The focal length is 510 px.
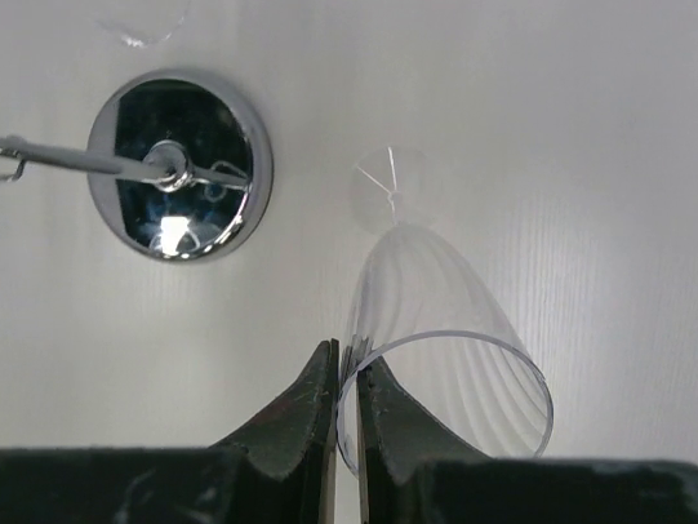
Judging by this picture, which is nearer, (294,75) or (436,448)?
(436,448)

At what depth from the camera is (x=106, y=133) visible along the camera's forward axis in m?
0.390

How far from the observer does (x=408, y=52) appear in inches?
14.27

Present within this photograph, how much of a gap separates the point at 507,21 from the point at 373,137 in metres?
0.120

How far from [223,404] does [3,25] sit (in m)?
0.353

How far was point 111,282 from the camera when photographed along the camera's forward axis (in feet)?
1.383

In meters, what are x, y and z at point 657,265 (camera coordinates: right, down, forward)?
(0.216, 0.002, 0.346)

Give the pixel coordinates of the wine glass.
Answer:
(453, 342)

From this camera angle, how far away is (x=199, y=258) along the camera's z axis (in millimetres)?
397

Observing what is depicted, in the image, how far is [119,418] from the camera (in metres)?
0.433

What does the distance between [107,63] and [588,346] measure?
42.5 cm

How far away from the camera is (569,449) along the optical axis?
369mm

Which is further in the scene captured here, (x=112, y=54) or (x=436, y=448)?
(x=112, y=54)

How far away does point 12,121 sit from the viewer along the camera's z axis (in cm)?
42.3

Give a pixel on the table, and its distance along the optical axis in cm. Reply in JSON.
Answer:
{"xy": [634, 121], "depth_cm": 34.0}

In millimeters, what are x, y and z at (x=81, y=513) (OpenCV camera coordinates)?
(-17, 16, 31)

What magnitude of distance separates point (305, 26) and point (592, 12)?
0.199 meters

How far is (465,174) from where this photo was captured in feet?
1.194

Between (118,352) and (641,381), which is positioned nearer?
(641,381)
